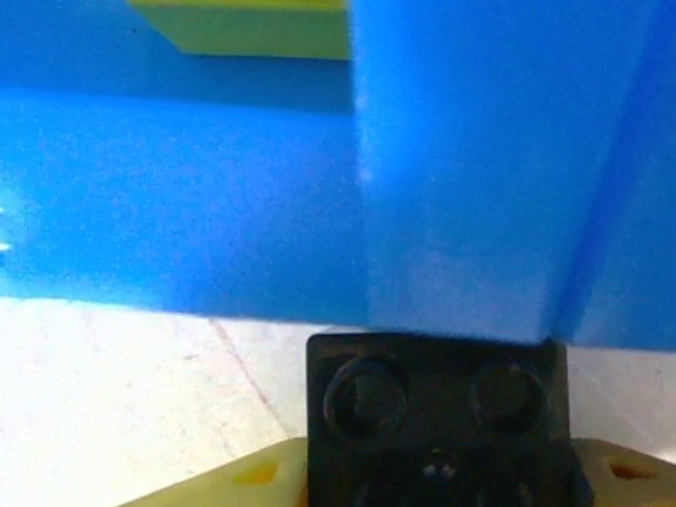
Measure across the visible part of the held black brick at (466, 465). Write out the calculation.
Physical size: about 3.3 cm
Endpoints: (309, 467), (581, 465)
Size in the image = sqrt((581 - 309)^2 + (467 - 465)^2) = 272 px
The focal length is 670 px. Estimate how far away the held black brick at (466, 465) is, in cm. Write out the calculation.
Distance = focal length * physical size / size in the image = 670 * 3.3 / 272 = 8.1 cm
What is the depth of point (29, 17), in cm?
10.3
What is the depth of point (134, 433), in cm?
10.0
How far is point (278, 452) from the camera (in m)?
0.086
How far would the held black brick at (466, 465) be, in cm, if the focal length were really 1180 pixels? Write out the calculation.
Distance = focal length * physical size / size in the image = 1180 * 3.3 / 272 = 14.3 cm
